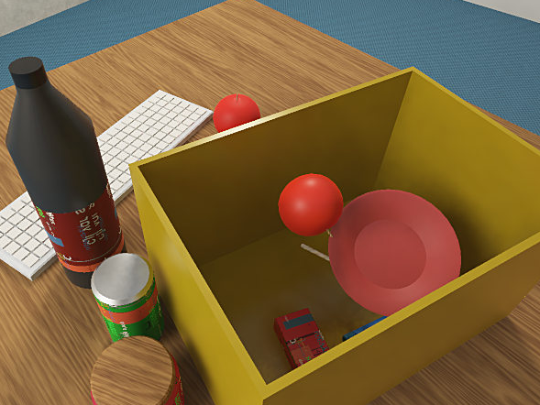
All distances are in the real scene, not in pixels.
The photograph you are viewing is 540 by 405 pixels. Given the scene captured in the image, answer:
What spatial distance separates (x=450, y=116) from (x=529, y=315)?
27.8cm

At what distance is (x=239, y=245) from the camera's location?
0.65 meters

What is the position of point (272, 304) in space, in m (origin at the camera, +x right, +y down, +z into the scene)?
(0.003, 0.132, 0.603)

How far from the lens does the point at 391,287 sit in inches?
20.89

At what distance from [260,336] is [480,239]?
30.0 cm

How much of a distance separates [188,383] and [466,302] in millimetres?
309

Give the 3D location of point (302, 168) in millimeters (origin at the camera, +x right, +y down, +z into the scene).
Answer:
(41, -45, 608)

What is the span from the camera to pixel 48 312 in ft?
1.88

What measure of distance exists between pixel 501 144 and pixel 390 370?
0.27m

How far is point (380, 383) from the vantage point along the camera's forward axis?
487 millimetres

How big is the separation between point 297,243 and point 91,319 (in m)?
0.30

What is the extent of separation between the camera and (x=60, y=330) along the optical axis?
0.56 metres

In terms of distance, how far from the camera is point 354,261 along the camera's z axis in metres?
0.54

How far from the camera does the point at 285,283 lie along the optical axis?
626 millimetres

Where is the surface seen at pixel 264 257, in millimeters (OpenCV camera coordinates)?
(-9, 77, 652)

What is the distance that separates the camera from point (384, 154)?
0.70 meters

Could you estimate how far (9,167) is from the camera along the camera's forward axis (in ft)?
2.43

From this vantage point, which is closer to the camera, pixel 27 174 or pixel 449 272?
pixel 27 174

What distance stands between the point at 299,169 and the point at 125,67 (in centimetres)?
55.5
